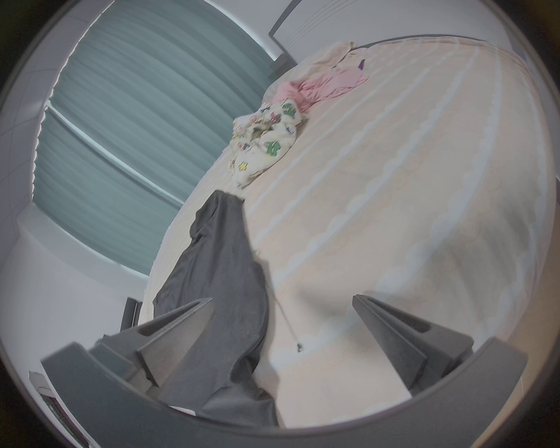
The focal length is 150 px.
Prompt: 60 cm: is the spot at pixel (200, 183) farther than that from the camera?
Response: Yes.

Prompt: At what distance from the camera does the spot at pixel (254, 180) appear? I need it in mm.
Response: 340 mm.

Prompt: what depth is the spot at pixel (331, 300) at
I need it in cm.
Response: 11.4 cm.

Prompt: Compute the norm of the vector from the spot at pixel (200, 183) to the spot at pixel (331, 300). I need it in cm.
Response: 122.3 cm.

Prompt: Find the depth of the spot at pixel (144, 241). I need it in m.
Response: 1.681 m.

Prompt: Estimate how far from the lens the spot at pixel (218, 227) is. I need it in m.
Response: 0.319 m.

